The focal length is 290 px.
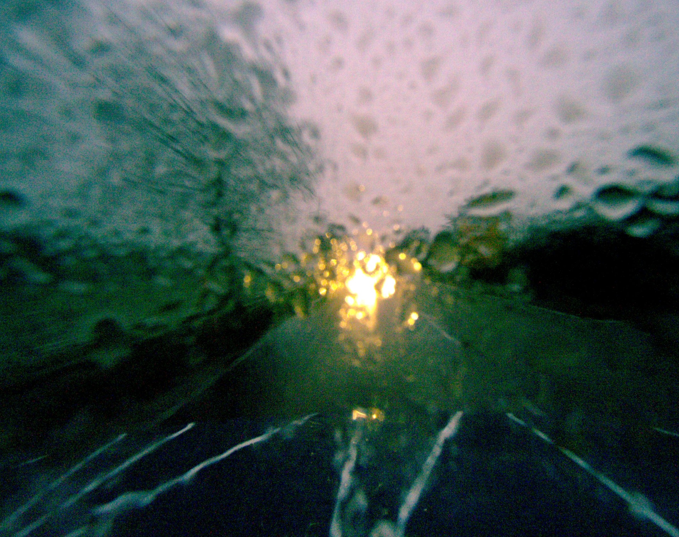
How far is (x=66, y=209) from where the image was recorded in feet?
31.1

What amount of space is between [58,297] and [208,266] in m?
47.4

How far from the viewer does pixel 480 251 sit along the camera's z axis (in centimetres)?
2112

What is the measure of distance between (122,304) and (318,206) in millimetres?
26459

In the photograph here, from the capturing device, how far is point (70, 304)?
32531 mm

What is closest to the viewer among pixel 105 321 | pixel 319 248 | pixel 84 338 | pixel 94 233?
pixel 94 233

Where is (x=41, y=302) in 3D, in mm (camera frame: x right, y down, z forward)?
(-34939, 3982, 37258)

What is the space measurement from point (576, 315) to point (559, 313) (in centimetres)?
41

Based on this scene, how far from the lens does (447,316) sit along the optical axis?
8.82 meters

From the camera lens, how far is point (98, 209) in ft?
33.4

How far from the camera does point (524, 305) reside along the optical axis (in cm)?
989

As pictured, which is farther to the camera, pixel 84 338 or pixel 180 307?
pixel 180 307

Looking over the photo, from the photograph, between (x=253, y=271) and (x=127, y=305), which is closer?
(x=253, y=271)

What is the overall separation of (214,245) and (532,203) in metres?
20.4

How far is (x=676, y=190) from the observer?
9.12 metres

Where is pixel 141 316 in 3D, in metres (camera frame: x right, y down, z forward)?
(-14.20, 3.49, 22.21)

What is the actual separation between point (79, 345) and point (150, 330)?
2.63 metres

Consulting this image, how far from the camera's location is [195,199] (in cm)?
1057

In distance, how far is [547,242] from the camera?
19560mm

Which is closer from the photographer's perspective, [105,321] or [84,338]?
[84,338]

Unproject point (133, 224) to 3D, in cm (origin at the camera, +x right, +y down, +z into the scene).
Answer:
(-543, -116, 814)

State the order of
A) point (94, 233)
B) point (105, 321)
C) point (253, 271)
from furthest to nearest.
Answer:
1. point (105, 321)
2. point (253, 271)
3. point (94, 233)

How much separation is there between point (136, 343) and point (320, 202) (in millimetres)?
10648
